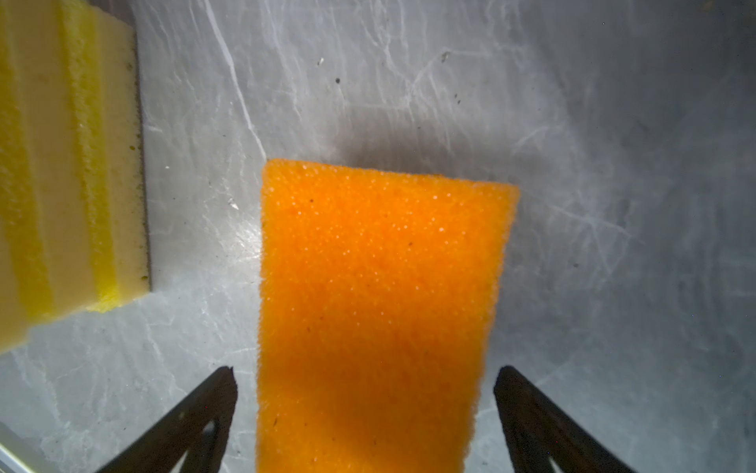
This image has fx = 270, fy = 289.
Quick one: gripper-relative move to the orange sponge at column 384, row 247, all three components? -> To bring the fingertips to the orange sponge, the gripper must move 3 mm right, 51 mm up and 3 mm forward.
